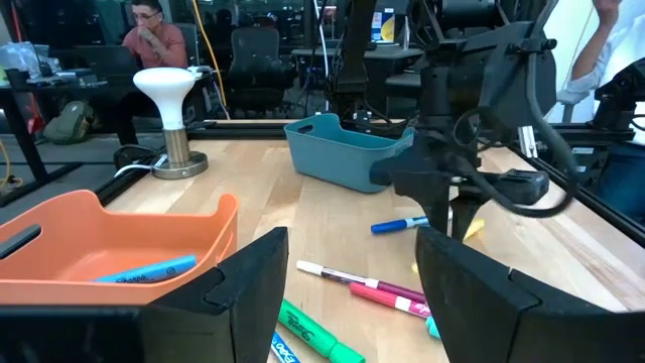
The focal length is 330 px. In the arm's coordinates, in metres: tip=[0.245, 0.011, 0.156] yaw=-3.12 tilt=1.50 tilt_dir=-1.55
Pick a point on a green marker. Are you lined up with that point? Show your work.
Green marker: pixel (312, 333)
Going straight down, the gripper lands: below the picture
Gap right in the picture ≈ -0.021 m
Gap up in the picture ≈ 0.100 m
Picture right, in the arm's axes = (cos(yaw), sin(yaw)) = (cos(-3.12), sin(-3.12)) = (-1.000, -0.022)
Picture up, in the arm's axes = (-sin(yaw), cos(yaw)) = (0.022, -1.000)
Move = gap right × picture right + gap up × picture up = -0.021 × (-1.000, -0.022) + 0.100 × (0.022, -1.000) = (0.023, -0.100) m
New position = tip + move = (0.245, 0.011) + (0.023, -0.100) = (0.268, -0.089) m
Distance to move = √(0.023² + (-0.100)²) = 0.103 m
Lined up (within 0.02 m)? 0.103 ≥ 0.02, so no
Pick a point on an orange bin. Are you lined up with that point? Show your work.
Orange bin: pixel (95, 242)
Going straight down, the gripper lands: below the picture
Gap right in the picture ≈ -0.275 m
Gap up in the picture ≈ 0.218 m
Picture right, in the arm's axes = (cos(yaw), sin(yaw)) = (cos(-3.12), sin(-3.12)) = (-1.000, -0.022)
Picture up, in the arm's axes = (-sin(yaw), cos(yaw)) = (0.022, -1.000)
Move = gap right × picture right + gap up × picture up = -0.275 × (-1.000, -0.022) + 0.218 × (0.022, -1.000) = (0.280, -0.212) m
New position = tip + move = (0.245, 0.011) + (0.280, -0.212) = (0.525, -0.201) m
Distance to move = √(0.280² + (-0.212)²) = 0.351 m
Lined up (within 0.02 m)? 0.351 ≥ 0.02, so no
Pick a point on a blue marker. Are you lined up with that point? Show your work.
Blue marker: pixel (155, 272)
Going straight down, the gripper lands: below the picture
Gap right in the picture ≈ -0.181 m
Gap up in the picture ≈ 0.168 m
Picture right, in the arm's axes = (cos(yaw), sin(yaw)) = (cos(-3.12), sin(-3.12)) = (-1.000, -0.022)
Picture up, in the arm's axes = (-sin(yaw), cos(yaw)) = (0.022, -1.000)
Move = gap right × picture right + gap up × picture up = -0.181 × (-1.000, -0.022) + 0.168 × (0.022, -1.000) = (0.185, -0.164) m
New position = tip + move = (0.245, 0.011) + (0.185, -0.164) = (0.430, -0.153) m
Distance to move = √(0.185² + (-0.164)²) = 0.247 m
Lined up (within 0.02 m)? 0.247 ≥ 0.02, so no
